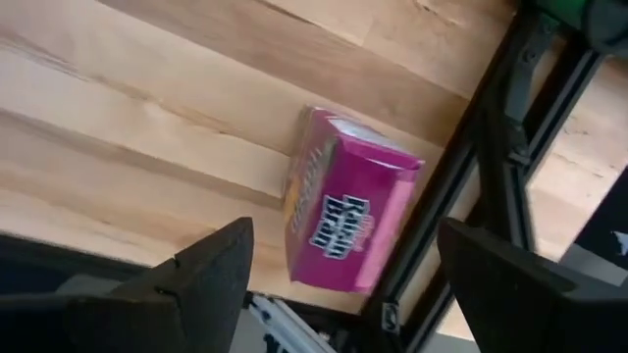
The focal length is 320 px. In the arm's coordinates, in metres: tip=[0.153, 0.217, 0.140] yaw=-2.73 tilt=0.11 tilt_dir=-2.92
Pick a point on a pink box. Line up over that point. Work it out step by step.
Pink box: at (348, 211)
Spot straight below the gripper: (338, 194)
Error right in the picture ≈ 0.004 m
Error up in the picture ≈ -0.007 m
Picture right, in the arm's axes = (cos(yaw), sin(yaw)) = (cos(-2.73), sin(-2.73)) = (-0.916, -0.400)
Picture up, in the arm's axes = (-sin(yaw), cos(yaw)) = (0.400, -0.916)
Move = error right × picture right + error up × picture up = 0.004 × (-0.916, -0.400) + (-0.007) × (0.400, -0.916) = (-0.006, 0.005) m
Goal = tip + move = (0.153, 0.217) + (-0.006, 0.005) = (0.147, 0.222) m
Length of the move = √((-0.006)² + 0.005²) = 0.008 m
Already lined up (within 0.02 m)? 0.008 < 0.02, so yes
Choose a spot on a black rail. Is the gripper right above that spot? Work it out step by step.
Black rail: at (491, 167)
Spot straight below the gripper: (338, 194)
Error right in the picture ≈ 0.116 m
Error up in the picture ≈ -0.017 m, ignoring height (the point only appears above the landing spot because of the viewpoint)
Picture right, in the arm's axes = (cos(yaw), sin(yaw)) = (cos(-2.73), sin(-2.73)) = (-0.916, -0.400)
Picture up, in the arm's axes = (-sin(yaw), cos(yaw)) = (0.400, -0.916)
Move = error right × picture right + error up × picture up = 0.116 × (-0.916, -0.400) + (-0.017) × (0.400, -0.916) = (-0.113, -0.031) m
Goal = tip + move = (0.153, 0.217) + (-0.113, -0.031) = (0.040, 0.186) m
Length of the move = √((-0.113)² + (-0.031)²) = 0.117 m
Lined up (within 0.02 m)? 0.117 ≥ 0.02, so no
